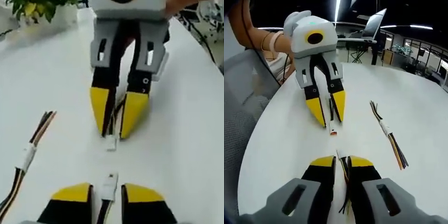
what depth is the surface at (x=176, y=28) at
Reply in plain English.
Maybe 19.8 inches.
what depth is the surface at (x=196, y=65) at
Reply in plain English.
Maybe 11.0 inches.
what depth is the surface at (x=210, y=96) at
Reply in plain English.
Maybe 8.1 inches.
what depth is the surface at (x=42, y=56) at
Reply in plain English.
Maybe 16.1 inches.
